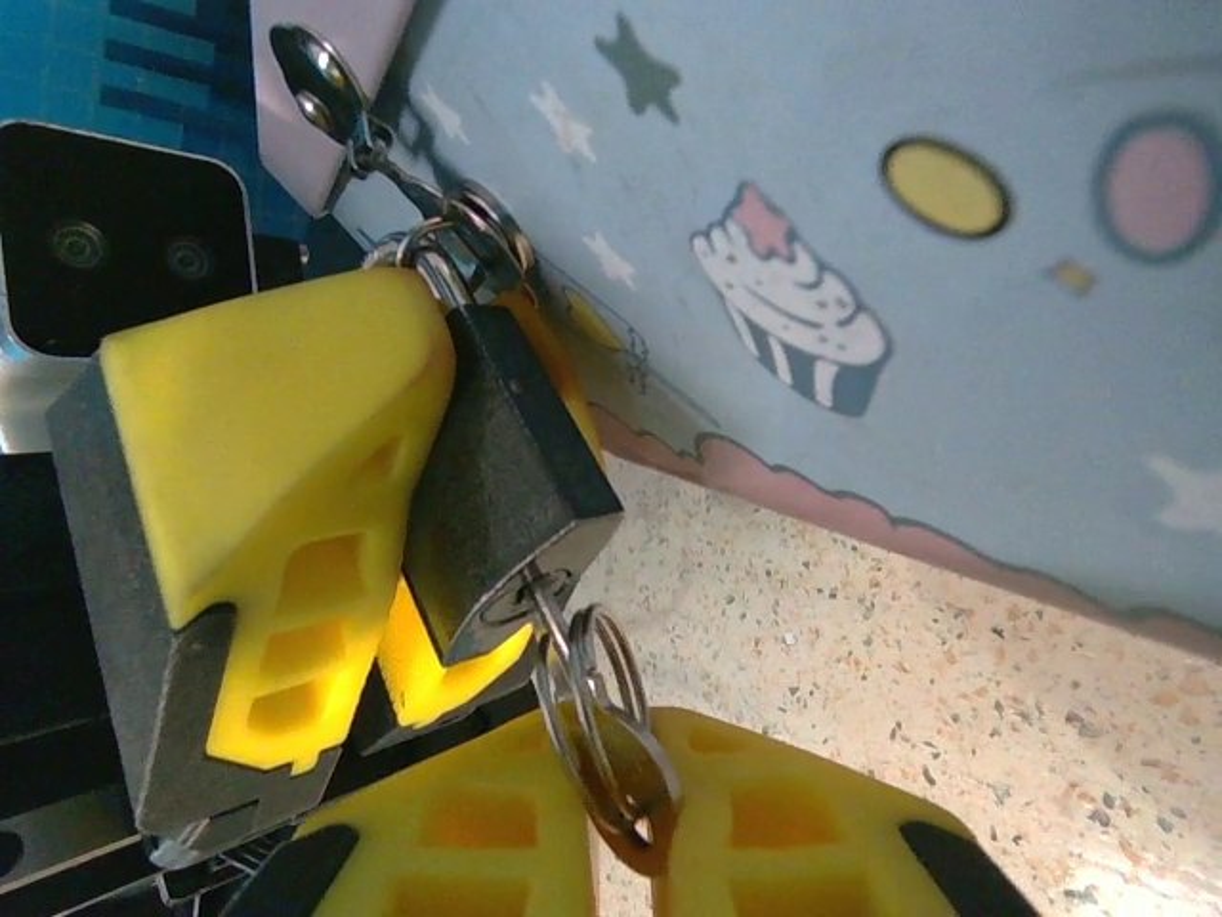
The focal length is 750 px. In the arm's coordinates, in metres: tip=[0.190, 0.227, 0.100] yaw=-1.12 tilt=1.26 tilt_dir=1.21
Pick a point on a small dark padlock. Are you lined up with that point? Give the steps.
Small dark padlock: pixel (516, 505)
Spot straight below the gripper: (1087, 727)
Error right in the picture ~ 0.021 m, after correcting for the viewing angle (in raw pixels, the point is left of the landing spot)
Error up in the picture ~ 0.024 m
Picture right, in the arm's axes = (cos(yaw), sin(yaw)) = (cos(-1.12), sin(-1.12)) = (0.436, -0.900)
Picture up, in the arm's axes = (-sin(yaw), cos(yaw)) = (0.900, 0.436)
Move = error right * picture right + error up * picture up = 0.021 * (0.436, -0.900) + 0.024 * (0.900, 0.436) = (0.031, -0.008) m
New position = tip + move = (0.190, 0.227) + (0.031, -0.008) = (0.221, 0.219) m
Length of the move = sqrt(0.031**2 + (-0.008)**2) = 0.032 m
Lined up (within 0.02 m)? 0.032 >= 0.02, so no
